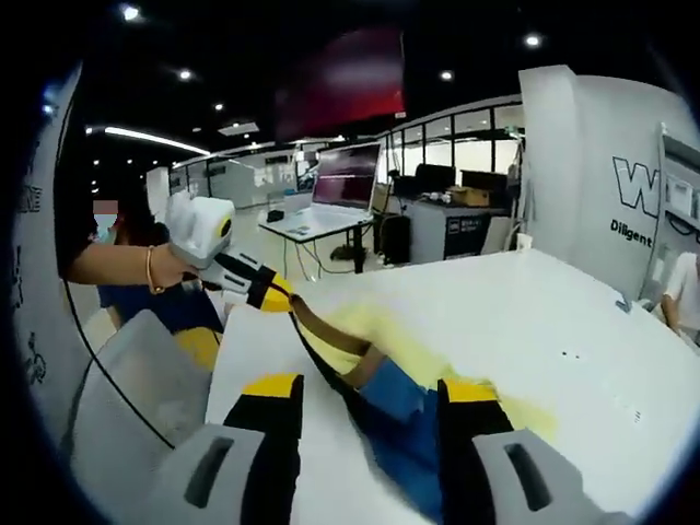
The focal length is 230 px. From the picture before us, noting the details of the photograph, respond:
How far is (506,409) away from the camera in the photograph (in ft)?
0.739

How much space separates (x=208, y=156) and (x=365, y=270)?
563.6 centimetres

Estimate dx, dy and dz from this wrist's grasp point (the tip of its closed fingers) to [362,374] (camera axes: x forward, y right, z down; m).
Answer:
(0.083, -0.011, 0.041)

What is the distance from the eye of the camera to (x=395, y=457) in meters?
0.188

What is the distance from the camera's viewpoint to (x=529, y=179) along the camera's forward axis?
1808 mm

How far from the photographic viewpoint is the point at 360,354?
0.753ft

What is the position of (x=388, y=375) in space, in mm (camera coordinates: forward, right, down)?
(205, 25, 96)

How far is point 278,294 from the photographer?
0.270 metres

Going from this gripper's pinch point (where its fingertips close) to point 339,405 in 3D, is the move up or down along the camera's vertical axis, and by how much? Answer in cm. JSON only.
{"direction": "down", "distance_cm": 11.3}

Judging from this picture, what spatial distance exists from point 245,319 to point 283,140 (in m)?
0.721

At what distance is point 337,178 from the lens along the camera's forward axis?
786 mm

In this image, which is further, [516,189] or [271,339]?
[516,189]

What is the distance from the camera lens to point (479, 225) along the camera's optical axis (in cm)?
217.4

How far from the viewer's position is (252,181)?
5.074m

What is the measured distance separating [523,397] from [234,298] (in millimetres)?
403

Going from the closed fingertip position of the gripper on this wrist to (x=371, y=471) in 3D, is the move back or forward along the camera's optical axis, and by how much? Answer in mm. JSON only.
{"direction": "forward", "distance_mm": 51}

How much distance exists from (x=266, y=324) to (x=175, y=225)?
11.58 inches

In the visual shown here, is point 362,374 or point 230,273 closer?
point 362,374

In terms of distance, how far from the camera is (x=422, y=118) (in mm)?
4253

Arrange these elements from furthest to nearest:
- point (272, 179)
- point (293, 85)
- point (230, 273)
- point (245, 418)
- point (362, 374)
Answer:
point (272, 179) → point (293, 85) → point (230, 273) → point (362, 374) → point (245, 418)

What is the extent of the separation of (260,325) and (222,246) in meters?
0.230

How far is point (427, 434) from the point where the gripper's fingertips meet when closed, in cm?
15.4

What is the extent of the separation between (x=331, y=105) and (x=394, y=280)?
56.9 centimetres

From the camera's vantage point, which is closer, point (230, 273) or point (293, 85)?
point (230, 273)

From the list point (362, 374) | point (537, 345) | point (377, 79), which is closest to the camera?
point (362, 374)

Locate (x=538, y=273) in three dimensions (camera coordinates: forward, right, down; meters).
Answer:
(0.617, 0.591, -0.004)

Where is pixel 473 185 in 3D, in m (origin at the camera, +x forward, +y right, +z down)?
(3.301, 1.813, -1.475)
